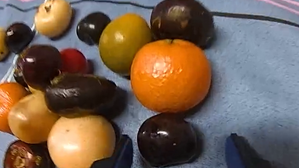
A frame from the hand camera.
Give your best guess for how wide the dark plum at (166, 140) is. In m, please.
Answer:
0.034
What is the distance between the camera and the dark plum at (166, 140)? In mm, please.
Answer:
111
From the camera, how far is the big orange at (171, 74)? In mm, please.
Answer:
113
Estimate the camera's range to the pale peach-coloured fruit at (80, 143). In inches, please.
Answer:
4.5
